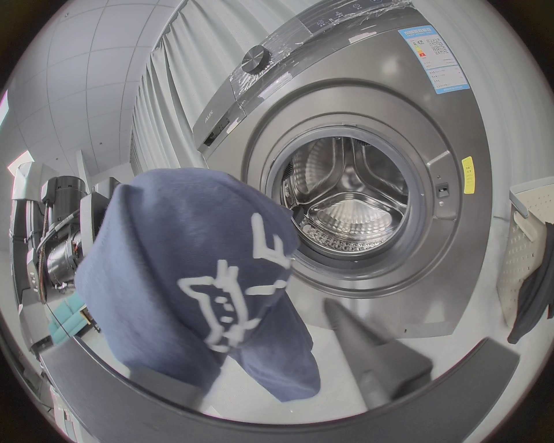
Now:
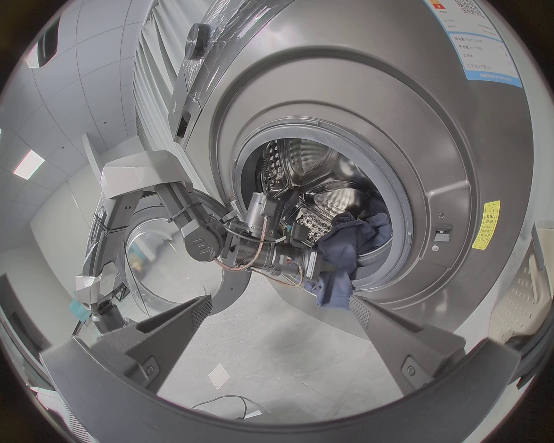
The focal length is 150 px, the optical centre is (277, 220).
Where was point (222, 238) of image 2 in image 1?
moved
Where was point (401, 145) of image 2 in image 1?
[406, 136]
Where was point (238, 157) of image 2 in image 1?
[277, 157]
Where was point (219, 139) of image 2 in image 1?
[256, 143]
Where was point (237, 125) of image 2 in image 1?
[281, 129]
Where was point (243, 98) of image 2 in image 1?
[292, 108]
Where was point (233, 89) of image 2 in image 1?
[285, 100]
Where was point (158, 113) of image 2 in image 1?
[157, 139]
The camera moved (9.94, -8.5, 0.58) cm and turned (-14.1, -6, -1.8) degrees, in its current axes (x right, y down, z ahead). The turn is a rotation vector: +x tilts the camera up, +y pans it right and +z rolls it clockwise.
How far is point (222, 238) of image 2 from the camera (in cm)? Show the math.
Same point in image 1: it moved, so can't triangulate
Depth by eye: about 22.0 cm
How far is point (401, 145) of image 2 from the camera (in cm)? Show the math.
Same point in image 1: (406, 136)
Lens distortion: too large to triangulate
Depth by eye: about 9.7 cm
